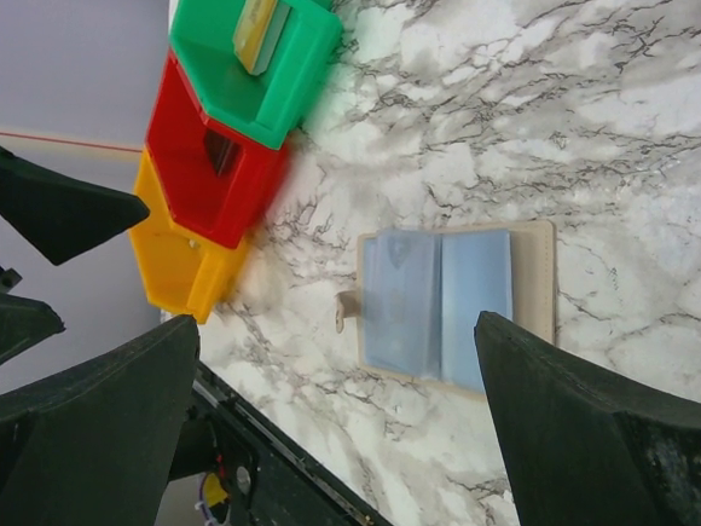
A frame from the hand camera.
1. How much further along its pointing direction must the tool tip go to reach the level of the tan-gold credit card?
381 mm
2. Left of the end effector or right of it, where's the tan-gold credit card?
left
